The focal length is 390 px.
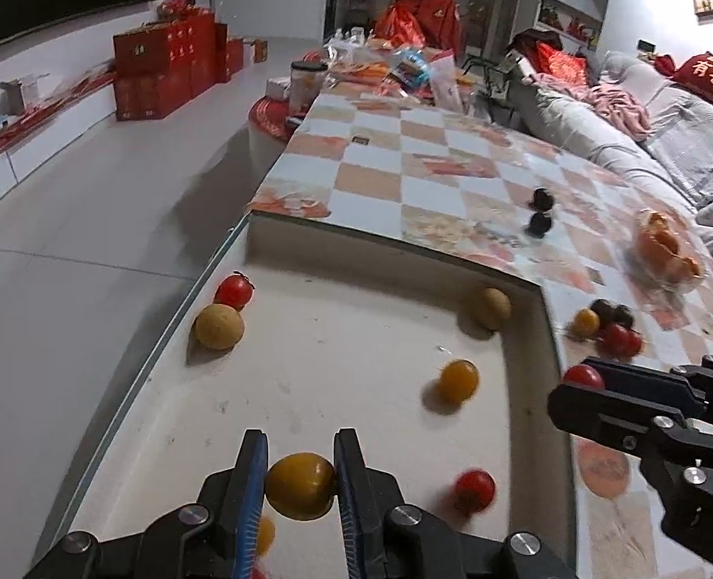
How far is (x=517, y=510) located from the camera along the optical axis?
0.542ft

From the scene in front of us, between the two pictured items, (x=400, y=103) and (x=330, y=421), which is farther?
(x=400, y=103)

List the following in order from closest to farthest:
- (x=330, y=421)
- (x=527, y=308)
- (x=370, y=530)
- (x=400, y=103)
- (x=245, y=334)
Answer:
(x=370, y=530) → (x=330, y=421) → (x=245, y=334) → (x=527, y=308) → (x=400, y=103)

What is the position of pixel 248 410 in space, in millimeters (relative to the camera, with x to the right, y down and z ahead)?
(-54, 61, 183)

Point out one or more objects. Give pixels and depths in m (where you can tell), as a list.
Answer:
- red tomato [233, 291]: 0.224 m
- white tray [329, 351]: 0.220 m
- sofa [676, 123]
- orange tomato [459, 380]: 0.198 m
- tan round fruit [220, 325]: 0.197 m
- yellow cherry tomato [300, 486]: 0.099 m

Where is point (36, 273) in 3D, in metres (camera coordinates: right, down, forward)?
(-1.002, -0.090, 0.928)

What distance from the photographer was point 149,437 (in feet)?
0.526

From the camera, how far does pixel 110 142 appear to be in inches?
63.14

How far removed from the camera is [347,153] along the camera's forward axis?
1.406 feet

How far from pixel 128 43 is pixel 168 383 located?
89.54 inches

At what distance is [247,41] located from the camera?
9.005 ft

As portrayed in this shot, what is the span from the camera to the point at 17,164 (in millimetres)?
1163

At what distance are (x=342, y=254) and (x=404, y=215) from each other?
0.356 ft

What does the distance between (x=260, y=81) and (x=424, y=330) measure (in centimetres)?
287.7

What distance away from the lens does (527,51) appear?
2.310 m

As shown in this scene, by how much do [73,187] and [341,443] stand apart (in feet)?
5.665

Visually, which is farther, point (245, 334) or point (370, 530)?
point (245, 334)

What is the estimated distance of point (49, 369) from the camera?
0.726 meters
